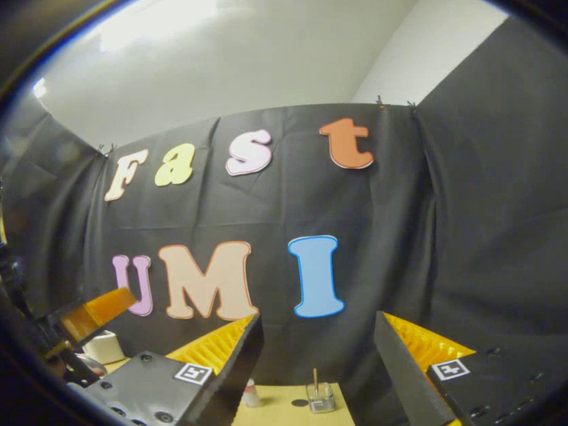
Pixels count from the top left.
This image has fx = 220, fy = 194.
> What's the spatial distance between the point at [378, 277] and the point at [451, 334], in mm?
Roughly 339 mm.
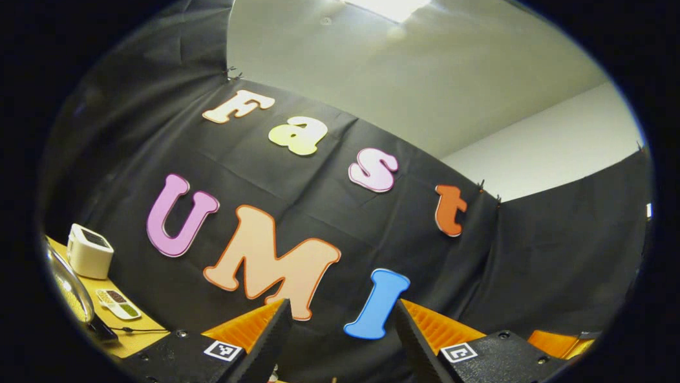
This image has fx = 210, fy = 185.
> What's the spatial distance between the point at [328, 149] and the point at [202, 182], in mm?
Roughly 504 mm.
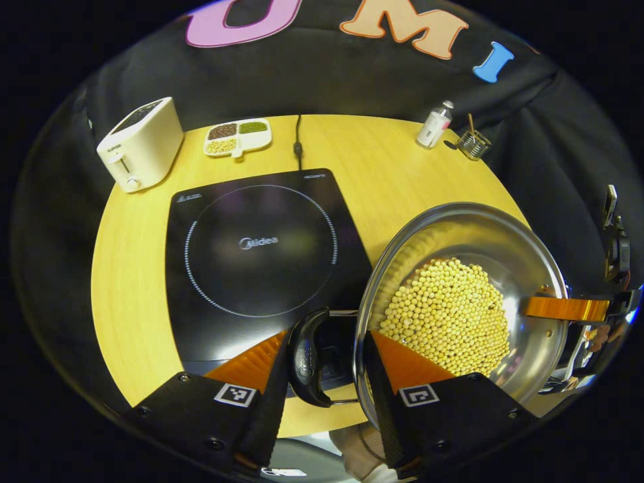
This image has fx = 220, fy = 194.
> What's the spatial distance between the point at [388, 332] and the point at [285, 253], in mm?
Roughly 169 mm.
